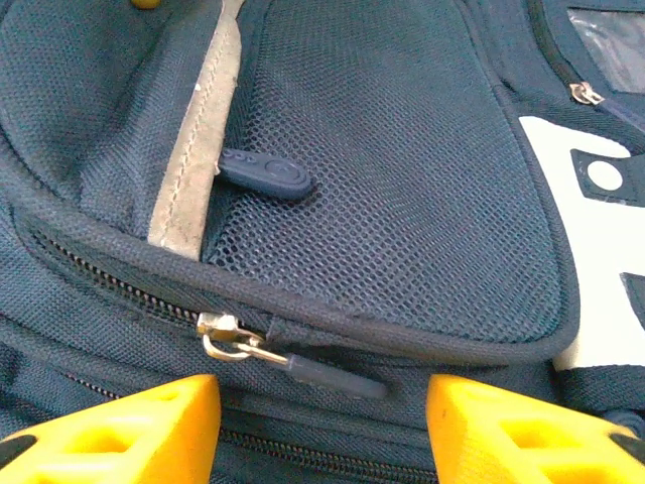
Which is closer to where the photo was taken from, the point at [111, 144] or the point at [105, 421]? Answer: The point at [105, 421].
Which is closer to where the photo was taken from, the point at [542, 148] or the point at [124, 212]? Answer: The point at [124, 212].
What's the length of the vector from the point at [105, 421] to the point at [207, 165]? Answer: 0.056 meters.
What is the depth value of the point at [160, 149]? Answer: 0.092 meters.
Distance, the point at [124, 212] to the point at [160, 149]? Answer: 0.018 meters.
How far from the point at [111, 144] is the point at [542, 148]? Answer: 0.155 meters.
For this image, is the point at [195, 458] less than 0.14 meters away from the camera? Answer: Yes.
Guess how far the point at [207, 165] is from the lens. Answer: 0.092 meters.
